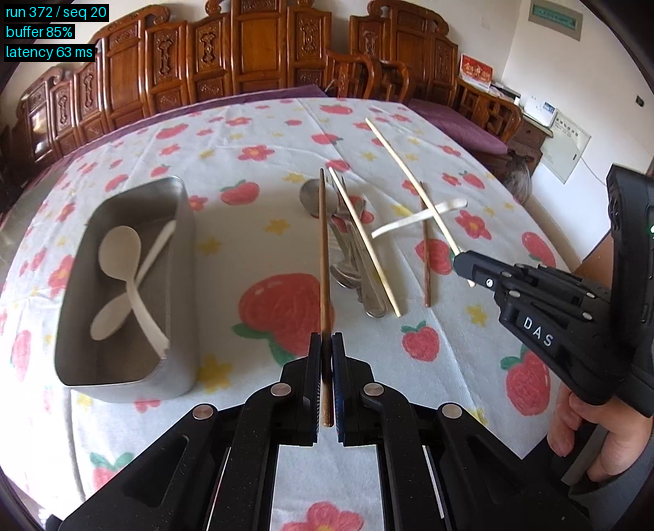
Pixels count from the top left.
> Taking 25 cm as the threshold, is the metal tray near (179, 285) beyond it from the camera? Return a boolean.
False
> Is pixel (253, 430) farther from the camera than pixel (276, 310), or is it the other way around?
pixel (276, 310)
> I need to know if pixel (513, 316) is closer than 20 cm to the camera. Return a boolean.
True
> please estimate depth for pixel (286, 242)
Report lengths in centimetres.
24
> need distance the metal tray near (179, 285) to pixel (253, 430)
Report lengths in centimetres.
14
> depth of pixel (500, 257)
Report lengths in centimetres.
26
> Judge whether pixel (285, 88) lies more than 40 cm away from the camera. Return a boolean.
True
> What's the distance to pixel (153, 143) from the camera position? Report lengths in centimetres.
37
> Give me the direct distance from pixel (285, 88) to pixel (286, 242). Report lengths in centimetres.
116
